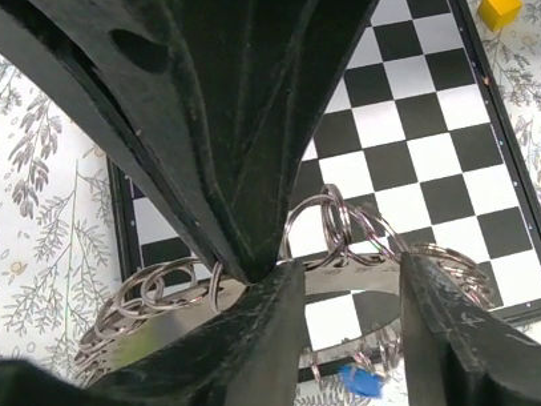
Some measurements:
How far does the camera sit from the spot at (352, 346)?
Answer: 402 mm
Please estimate how far the spot at (140, 59) lies from the spot at (219, 221).
Answer: 43 mm
By what amount is the spot at (262, 197) deeper than the spot at (164, 374)?
Answer: 53 mm
